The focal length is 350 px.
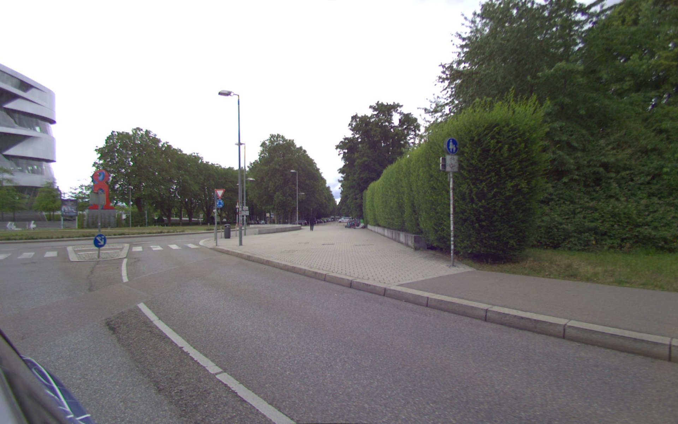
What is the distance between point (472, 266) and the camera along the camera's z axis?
8.20m

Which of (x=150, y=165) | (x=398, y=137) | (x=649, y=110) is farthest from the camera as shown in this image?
(x=150, y=165)

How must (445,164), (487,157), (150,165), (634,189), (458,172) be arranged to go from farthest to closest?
(150,165) → (634,189) → (445,164) → (458,172) → (487,157)

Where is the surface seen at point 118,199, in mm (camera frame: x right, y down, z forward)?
(-48095, -2436, 78614)

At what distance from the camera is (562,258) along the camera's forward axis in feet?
28.7

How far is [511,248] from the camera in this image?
8.88 m

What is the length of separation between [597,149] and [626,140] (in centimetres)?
151

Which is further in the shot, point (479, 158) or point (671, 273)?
point (479, 158)

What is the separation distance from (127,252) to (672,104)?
80.7 ft

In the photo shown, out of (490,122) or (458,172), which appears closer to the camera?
(490,122)

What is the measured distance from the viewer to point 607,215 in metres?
11.7

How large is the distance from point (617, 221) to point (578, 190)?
156cm

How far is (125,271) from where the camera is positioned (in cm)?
956

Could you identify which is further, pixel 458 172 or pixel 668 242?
pixel 668 242

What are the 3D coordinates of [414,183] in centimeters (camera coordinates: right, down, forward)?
(311, -101, 1364)

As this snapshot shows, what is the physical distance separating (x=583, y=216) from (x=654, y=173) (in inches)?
132

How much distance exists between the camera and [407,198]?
1463 cm

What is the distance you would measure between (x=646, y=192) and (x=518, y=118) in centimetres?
654

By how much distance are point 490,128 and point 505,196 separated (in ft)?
5.49

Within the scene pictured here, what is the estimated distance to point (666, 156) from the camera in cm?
1266

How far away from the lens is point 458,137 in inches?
359

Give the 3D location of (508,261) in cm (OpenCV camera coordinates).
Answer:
(439, 123, 885)

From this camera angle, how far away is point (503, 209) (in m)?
8.84
